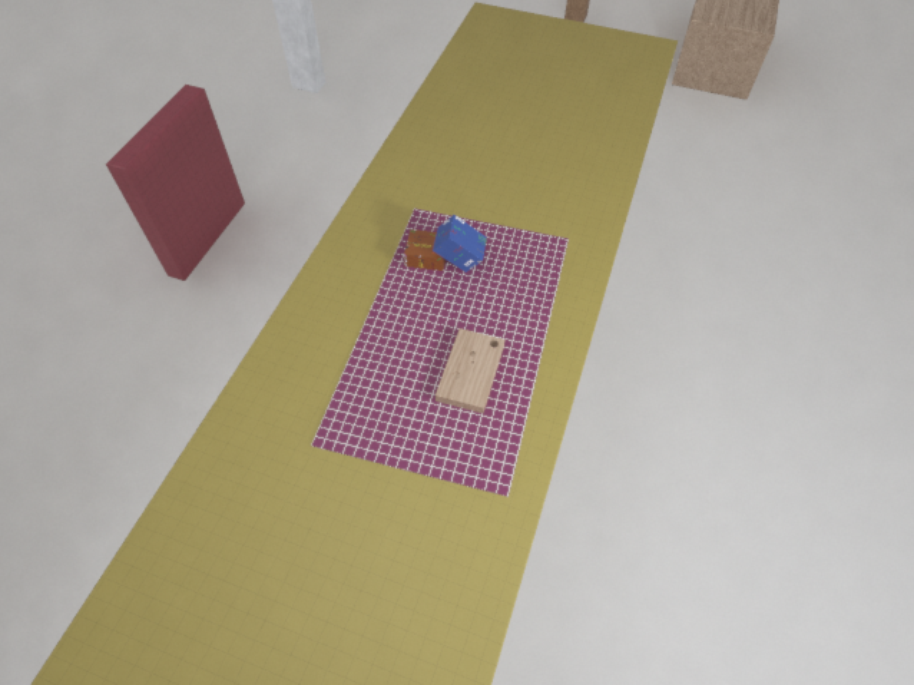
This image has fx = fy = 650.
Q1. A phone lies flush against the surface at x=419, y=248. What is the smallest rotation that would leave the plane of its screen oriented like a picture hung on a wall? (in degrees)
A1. 88

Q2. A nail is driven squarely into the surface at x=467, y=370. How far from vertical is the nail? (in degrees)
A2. 0

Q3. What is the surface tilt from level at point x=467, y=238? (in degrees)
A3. 38

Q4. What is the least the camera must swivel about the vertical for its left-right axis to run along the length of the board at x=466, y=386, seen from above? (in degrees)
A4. 74

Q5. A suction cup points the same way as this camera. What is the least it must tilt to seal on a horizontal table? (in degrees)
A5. 35

